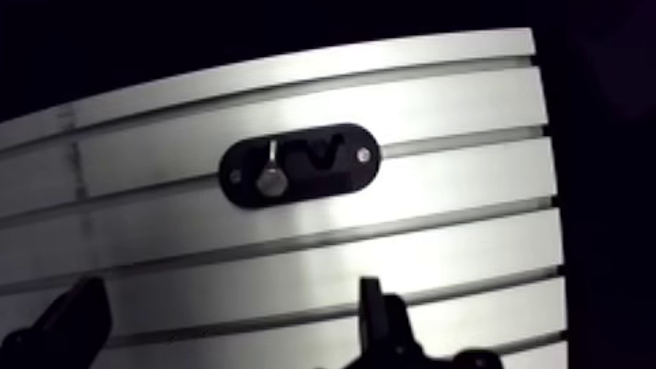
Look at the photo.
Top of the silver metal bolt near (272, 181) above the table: 5.3 centimeters
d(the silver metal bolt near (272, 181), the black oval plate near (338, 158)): 5.5 centimeters
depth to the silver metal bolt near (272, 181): 28.8 centimeters
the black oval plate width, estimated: 4.3 centimeters
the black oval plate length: 10.3 centimeters
